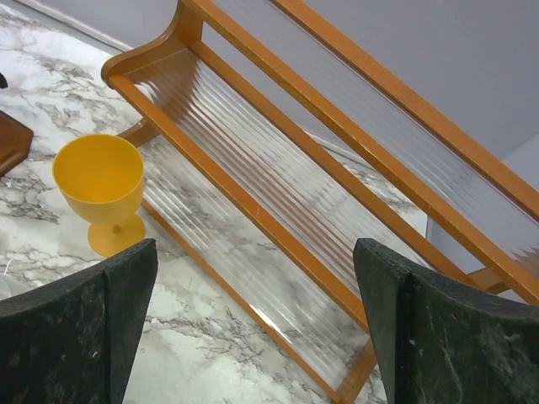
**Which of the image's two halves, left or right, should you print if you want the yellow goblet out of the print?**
Right.

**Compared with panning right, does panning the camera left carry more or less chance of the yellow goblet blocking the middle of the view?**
More.

